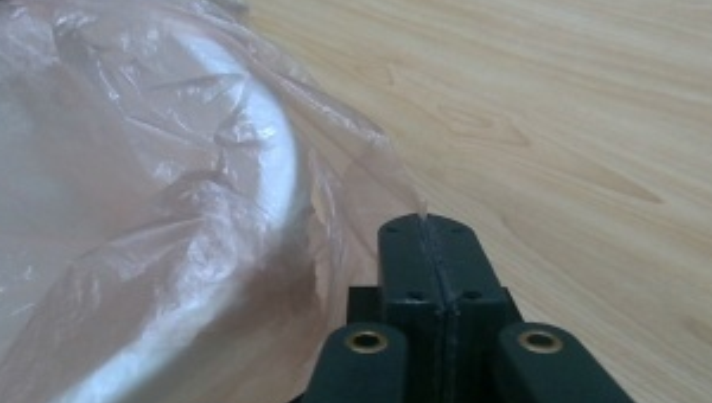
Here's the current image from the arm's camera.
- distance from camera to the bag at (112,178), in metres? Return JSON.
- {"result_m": 0.178}
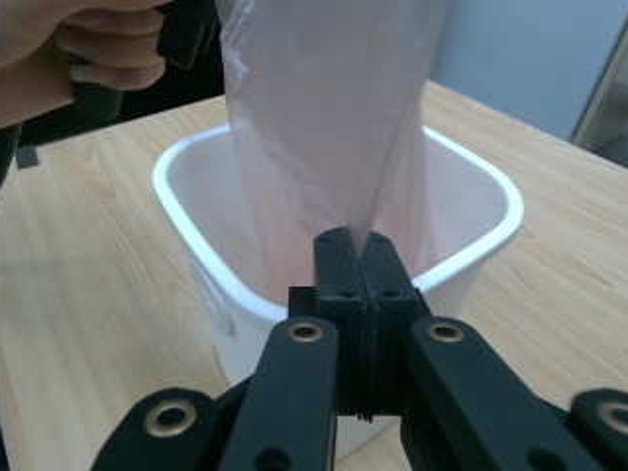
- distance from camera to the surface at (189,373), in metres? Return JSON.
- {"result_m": 0.279}
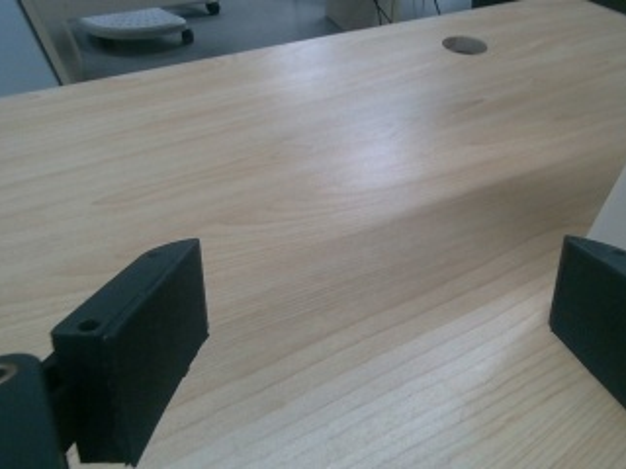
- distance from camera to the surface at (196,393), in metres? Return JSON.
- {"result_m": 0.195}
